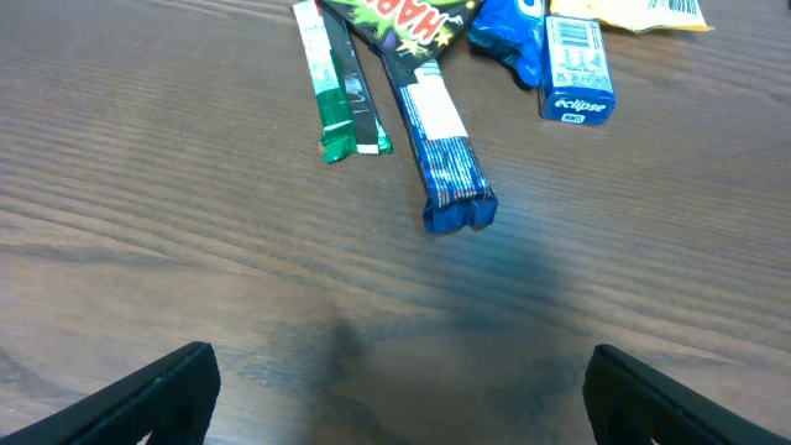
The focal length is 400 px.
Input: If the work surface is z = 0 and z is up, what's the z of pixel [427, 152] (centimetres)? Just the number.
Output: 2
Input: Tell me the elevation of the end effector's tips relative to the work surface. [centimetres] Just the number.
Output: 8
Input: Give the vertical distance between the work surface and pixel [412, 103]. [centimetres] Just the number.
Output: 2
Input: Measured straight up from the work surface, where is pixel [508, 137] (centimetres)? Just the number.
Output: 0
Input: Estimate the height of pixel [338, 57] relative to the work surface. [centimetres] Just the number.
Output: 2
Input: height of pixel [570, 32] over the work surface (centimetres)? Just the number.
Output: 2
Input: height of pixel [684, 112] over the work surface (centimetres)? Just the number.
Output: 0
